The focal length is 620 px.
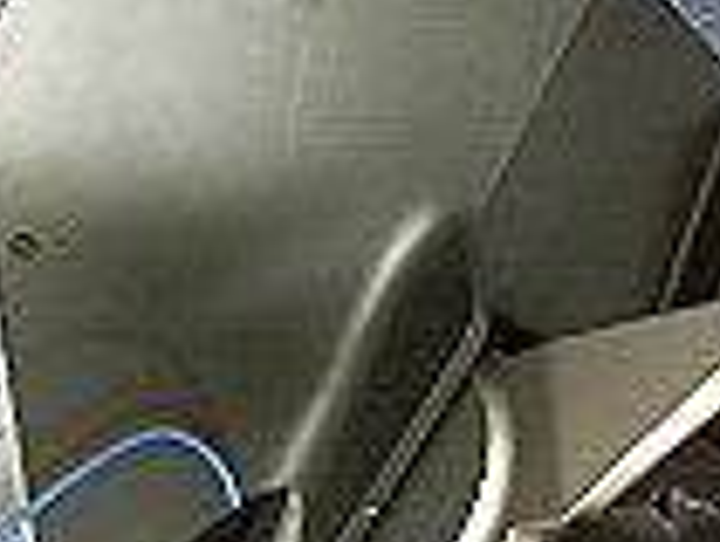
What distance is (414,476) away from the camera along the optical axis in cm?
28.2

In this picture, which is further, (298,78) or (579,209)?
(579,209)

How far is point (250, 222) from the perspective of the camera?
0.897 ft

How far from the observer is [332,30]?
0.27m

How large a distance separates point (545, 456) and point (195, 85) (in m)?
0.21

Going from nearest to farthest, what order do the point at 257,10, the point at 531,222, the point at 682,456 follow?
the point at 682,456
the point at 257,10
the point at 531,222

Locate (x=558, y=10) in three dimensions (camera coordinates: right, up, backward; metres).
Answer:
(0.104, 0.136, -0.317)

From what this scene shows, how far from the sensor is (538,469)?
0.24 metres

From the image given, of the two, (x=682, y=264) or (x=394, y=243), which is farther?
(x=682, y=264)

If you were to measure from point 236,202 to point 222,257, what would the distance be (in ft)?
0.08

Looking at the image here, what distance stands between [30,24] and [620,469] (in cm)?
27.0

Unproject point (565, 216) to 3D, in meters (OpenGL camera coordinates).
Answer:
(0.129, 0.034, -0.380)

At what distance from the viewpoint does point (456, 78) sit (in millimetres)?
301

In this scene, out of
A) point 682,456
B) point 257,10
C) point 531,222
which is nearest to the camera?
point 682,456

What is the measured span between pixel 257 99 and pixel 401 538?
20.4 cm

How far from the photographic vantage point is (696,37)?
413 millimetres

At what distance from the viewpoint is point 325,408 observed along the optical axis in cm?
29.5

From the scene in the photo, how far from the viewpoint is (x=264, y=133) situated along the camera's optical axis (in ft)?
0.88

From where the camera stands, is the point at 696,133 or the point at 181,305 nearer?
the point at 181,305

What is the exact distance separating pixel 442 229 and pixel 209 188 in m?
0.12

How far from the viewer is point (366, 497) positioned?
28.0 cm

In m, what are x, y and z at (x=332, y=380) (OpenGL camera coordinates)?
(-0.013, -0.053, -0.296)

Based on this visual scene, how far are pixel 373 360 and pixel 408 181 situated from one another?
8.8 cm
